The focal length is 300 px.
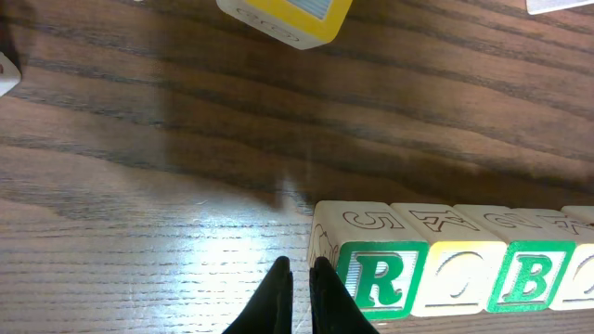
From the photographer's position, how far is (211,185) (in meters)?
0.106

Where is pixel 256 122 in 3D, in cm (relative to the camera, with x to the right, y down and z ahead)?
(-1.4, -1.5, 10.2)

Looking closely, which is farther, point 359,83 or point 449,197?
point 449,197

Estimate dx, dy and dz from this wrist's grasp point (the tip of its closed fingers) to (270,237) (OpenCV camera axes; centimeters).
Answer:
(-1.0, -0.7, 2.1)

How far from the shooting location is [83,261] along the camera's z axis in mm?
105

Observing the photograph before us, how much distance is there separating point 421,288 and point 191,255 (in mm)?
82

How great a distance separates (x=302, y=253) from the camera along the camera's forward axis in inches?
4.79

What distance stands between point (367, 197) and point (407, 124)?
3.2 centimetres

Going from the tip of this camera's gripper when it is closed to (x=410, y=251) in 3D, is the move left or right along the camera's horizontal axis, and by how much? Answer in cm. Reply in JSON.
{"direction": "right", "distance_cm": 3.5}

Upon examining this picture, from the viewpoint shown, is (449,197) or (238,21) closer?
(238,21)

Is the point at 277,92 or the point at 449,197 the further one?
the point at 449,197

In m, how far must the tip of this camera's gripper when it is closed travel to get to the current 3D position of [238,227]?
0.030

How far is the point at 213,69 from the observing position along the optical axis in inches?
3.73

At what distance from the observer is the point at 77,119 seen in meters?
0.091

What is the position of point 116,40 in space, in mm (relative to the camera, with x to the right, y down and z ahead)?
(-53, -37, 87)

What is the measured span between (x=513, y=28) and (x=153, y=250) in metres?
0.156

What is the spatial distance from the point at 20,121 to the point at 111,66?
3.1 centimetres

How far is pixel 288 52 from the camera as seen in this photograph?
0.098m

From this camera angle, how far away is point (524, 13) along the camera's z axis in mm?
110

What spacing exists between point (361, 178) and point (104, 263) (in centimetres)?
9.9

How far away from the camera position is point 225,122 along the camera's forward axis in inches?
3.96

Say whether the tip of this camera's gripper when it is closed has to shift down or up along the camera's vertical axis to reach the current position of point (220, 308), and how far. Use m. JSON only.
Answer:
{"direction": "down", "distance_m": 0.024}

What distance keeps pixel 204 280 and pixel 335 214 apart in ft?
0.189

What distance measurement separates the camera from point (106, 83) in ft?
0.296

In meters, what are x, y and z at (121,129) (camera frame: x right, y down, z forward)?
(-0.056, -0.012, 0.095)
